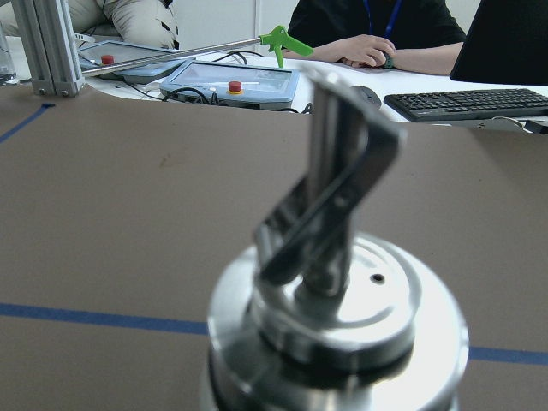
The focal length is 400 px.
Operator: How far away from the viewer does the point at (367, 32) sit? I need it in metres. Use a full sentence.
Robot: The z-distance from the camera to the point at (367, 32) is 1.272 m.
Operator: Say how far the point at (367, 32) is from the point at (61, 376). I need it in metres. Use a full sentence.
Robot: The actual distance between the point at (367, 32) and the point at (61, 376) is close to 1.297 m.
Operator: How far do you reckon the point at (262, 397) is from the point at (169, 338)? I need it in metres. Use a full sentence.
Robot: The estimated distance from the point at (169, 338) to the point at (262, 397) is 0.142 m.
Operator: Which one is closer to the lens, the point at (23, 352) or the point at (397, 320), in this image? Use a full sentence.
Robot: Between the point at (23, 352) and the point at (397, 320), the one more in the foreground is the point at (397, 320).
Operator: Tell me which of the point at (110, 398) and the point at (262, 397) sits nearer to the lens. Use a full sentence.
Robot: Out of the point at (110, 398) and the point at (262, 397), closest to the camera is the point at (262, 397).
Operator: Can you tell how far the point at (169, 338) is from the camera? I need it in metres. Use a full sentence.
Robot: The distance between the camera and the point at (169, 338) comes out to 0.266 m.
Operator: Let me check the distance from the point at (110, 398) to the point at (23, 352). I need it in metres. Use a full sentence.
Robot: The actual distance between the point at (110, 398) and the point at (23, 352) is close to 0.069 m.
